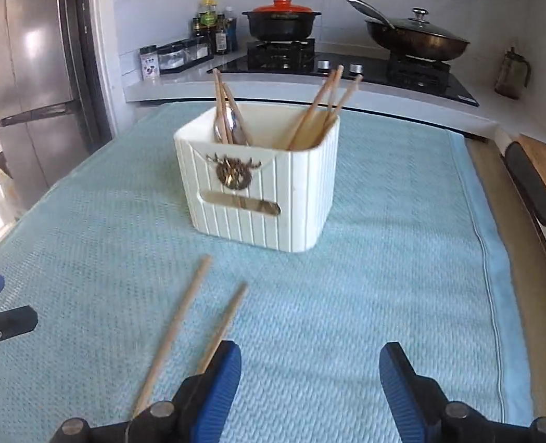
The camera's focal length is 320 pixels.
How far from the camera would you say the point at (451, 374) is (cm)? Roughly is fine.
22 centimetres.
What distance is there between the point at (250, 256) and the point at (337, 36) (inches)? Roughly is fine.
43 inches.
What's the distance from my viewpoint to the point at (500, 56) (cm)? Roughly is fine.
87 centimetres.
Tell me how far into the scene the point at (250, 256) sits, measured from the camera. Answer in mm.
355 millimetres.
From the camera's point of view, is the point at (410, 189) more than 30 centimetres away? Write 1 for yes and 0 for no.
1
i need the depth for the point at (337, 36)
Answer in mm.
1088 millimetres.
